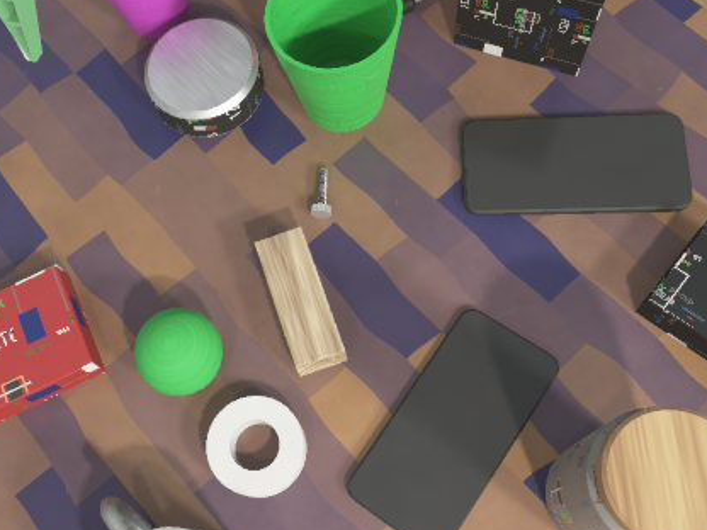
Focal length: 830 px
Ranking the point at <537, 41> and the point at <629, 422> by depth, the farther comes out as the point at <537, 41>.
The distance of the phone at <452, 430> from the block at <299, 301> is about 13 cm.
The picture puts the point at <177, 75> at a depth of 59 cm.
A string stretched from the point at <621, 479> to the point at <629, 422> would measure 3 cm.
Looking through the camera, the phone at <452, 430> is about 53 cm away.
From where the picture was taken, the block at <299, 301> is about 54 cm away.
Seen from the camera, the point at <644, 180> lies further off than the point at <621, 479> by about 19 cm.
